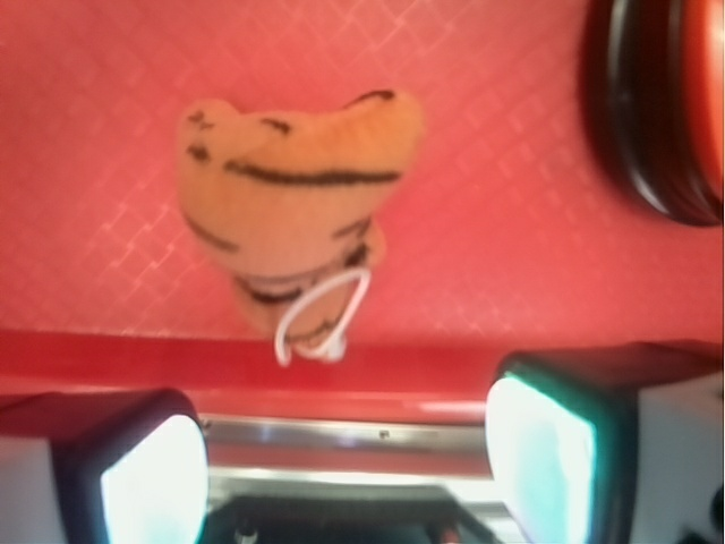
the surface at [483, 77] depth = 87 mm
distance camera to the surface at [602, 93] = 85 mm
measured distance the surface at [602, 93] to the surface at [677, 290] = 76 mm
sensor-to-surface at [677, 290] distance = 116 mm
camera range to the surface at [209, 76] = 84 mm
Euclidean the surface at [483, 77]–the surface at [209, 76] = 65 mm
